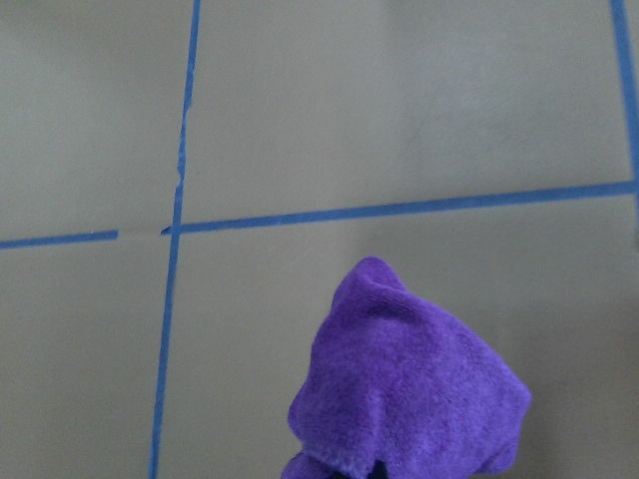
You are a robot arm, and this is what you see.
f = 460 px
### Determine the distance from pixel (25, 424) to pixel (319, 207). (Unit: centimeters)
38.1

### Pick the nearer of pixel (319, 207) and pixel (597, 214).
pixel (597, 214)

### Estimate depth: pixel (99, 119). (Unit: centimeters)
53.2

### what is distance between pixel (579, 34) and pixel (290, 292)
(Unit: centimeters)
32.3

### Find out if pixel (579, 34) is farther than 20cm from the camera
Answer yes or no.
Yes

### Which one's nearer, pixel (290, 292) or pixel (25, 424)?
pixel (290, 292)

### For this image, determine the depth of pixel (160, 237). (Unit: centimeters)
46.9

